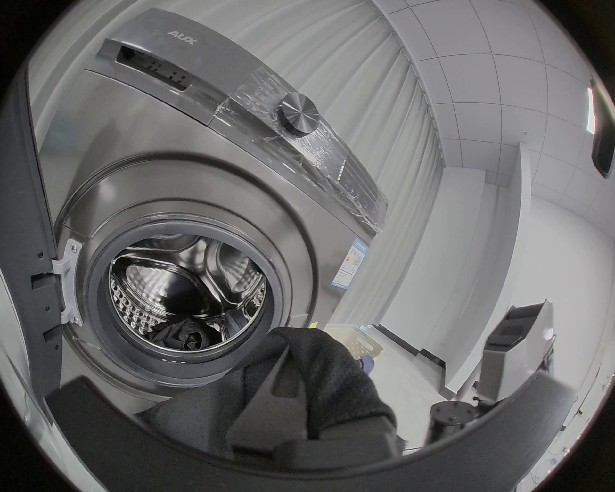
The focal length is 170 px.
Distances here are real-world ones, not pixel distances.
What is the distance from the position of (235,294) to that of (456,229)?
8.934ft

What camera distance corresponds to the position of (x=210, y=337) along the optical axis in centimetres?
34.6

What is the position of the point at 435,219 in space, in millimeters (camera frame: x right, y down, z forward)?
(1896, -396, 2085)

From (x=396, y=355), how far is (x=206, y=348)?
2022mm

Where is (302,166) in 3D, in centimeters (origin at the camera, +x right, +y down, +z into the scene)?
(-0.6, -10.9, 21.5)

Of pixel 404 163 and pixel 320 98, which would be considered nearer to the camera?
pixel 320 98

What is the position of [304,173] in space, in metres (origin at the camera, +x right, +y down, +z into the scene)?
(-0.005, -0.101, 0.222)

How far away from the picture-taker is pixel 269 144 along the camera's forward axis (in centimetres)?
18.2

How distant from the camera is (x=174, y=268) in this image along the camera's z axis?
0.40 m

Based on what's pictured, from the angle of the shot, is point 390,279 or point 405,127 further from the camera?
point 390,279

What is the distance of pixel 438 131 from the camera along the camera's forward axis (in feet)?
5.34

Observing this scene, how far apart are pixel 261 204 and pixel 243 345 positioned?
0.30 metres

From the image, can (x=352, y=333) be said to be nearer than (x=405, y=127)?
Yes

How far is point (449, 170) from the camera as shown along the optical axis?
6.851 feet

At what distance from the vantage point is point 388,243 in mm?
1548

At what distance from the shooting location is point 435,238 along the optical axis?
201.8 cm

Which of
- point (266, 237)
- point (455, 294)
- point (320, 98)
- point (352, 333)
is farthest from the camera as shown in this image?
point (455, 294)

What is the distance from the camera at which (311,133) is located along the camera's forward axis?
0.20m

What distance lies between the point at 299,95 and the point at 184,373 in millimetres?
501

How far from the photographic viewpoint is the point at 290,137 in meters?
0.19

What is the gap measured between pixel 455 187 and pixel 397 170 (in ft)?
5.54

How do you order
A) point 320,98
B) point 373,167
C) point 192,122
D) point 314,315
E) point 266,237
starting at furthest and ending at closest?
point 373,167 → point 320,98 → point 314,315 → point 266,237 → point 192,122

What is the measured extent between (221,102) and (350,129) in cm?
99.5
